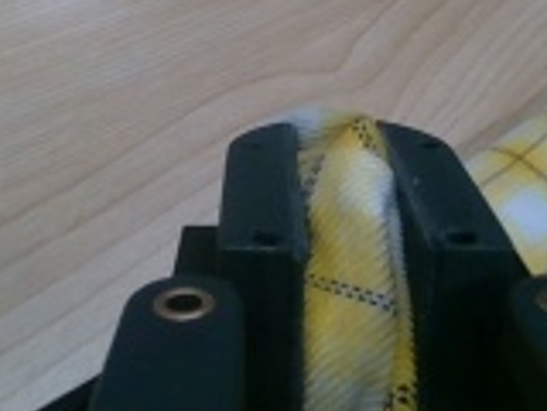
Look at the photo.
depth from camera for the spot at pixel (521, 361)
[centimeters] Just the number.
6.9
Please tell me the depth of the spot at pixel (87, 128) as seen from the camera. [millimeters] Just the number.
217
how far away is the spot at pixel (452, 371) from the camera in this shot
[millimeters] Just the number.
82
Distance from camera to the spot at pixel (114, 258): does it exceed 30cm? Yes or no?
no
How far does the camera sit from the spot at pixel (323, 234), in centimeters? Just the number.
9.3
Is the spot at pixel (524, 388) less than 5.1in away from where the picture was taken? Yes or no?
yes
